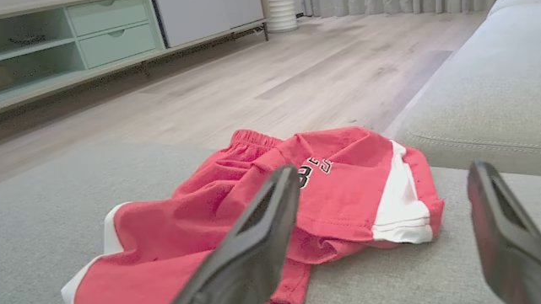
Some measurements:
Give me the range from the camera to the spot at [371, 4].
Around 3.65 m

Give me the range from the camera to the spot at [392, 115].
Around 1.48 m

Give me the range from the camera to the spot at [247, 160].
Around 0.39 m

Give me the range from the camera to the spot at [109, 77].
Around 2.66 m

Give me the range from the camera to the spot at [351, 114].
Around 1.57 m

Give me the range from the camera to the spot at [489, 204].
Around 0.08 m

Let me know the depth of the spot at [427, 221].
Around 0.27 m

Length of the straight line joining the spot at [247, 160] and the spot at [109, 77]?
Around 2.46 m

